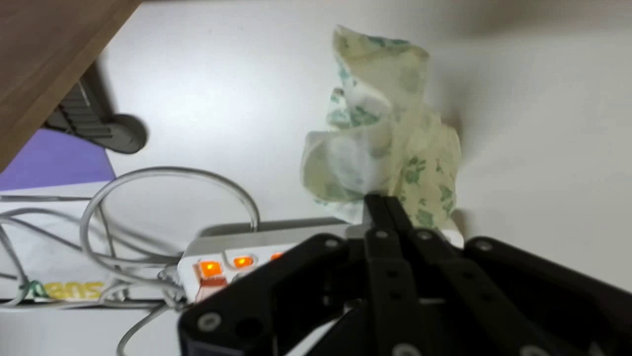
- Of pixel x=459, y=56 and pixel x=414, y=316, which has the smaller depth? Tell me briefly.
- From the camera's viewpoint, the closer of pixel x=459, y=56 and pixel x=414, y=316 is pixel x=414, y=316.
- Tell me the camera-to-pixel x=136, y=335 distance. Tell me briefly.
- In this image, the depth of pixel x=136, y=335 is roughly 52.6 cm.
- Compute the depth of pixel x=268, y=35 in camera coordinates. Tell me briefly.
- The z-distance from the camera to pixel x=268, y=35 is 33.8 cm.
